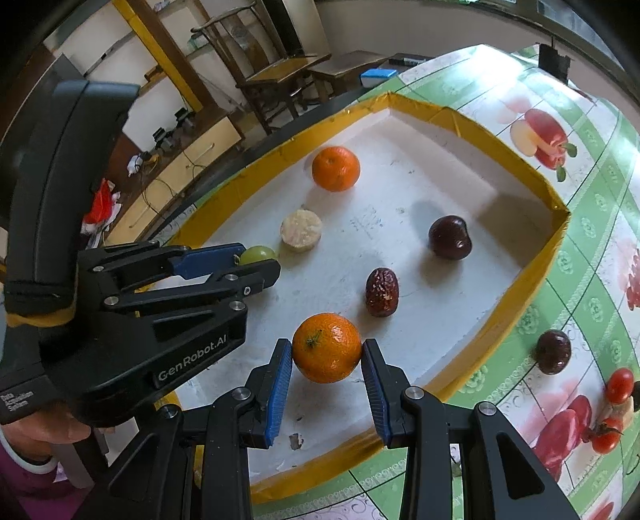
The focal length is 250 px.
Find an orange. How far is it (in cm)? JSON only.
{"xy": [327, 349], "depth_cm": 10.9}
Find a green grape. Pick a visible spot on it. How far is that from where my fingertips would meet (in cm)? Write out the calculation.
Where the fingertips would meet: at (323, 351), depth ≈ 12.9 cm
Green grape: at (256, 253), depth ≈ 16.6 cm
Ahead = object depth - fingertip depth = 16.6 - 12.9 = 3.7 cm
Right of the fingertips ≈ -4.6 cm
Down from the fingertips ≈ -5.7 cm
Total distance = √(ahead² + right² + down²) = √(3.7² + (-4.6)² + (-5.7)²) = 8.2 cm
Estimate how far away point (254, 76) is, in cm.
102.8
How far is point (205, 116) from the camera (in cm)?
128.0
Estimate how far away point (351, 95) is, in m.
0.246
